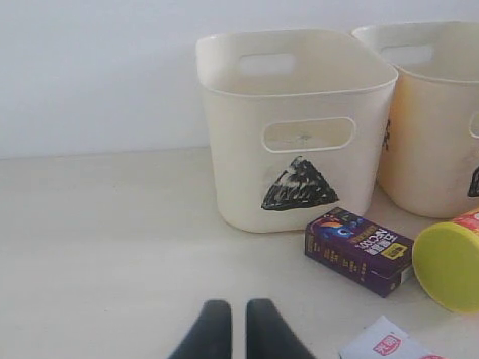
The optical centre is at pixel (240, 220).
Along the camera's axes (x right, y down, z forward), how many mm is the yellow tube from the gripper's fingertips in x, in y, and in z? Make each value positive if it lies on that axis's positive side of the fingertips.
[156, -7, 221]

